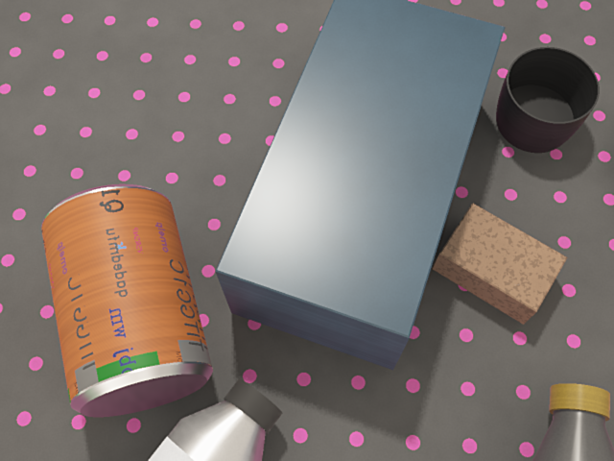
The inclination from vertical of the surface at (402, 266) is 90°.
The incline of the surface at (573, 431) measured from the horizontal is 34°.
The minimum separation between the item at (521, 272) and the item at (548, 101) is 6cm.
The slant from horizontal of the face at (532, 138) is 86°.
